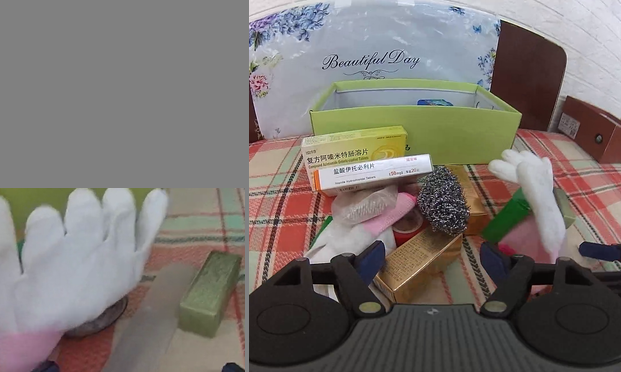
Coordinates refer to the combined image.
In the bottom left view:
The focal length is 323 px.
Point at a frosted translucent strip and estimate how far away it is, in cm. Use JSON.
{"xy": [134, 354], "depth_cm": 18.8}
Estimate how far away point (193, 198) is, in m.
0.33
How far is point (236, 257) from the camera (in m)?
0.21
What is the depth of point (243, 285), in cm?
22.2
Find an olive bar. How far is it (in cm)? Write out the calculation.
Position in the image: (210, 290)
Endpoints: (190, 284), (229, 300)
Apparent size = √((229 - 190)² + (300 - 284)²) = 42 px
True size ≈ 2.6 cm
Distance from the camera = focal length × true size / apparent size = 323 × 2.6 / 42 = 20.0 cm
